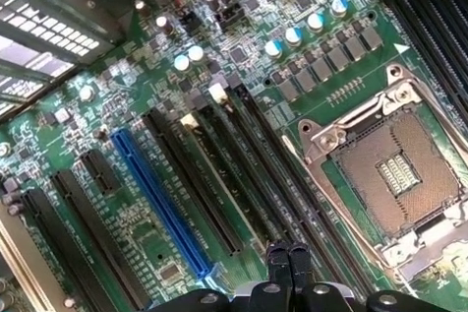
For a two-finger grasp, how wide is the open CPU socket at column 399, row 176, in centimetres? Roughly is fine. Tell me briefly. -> Width-wise, the open CPU socket at column 399, row 176 comes in at 8 centimetres.
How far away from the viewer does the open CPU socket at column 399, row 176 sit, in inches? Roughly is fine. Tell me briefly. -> The open CPU socket at column 399, row 176 is at a depth of 8 inches.
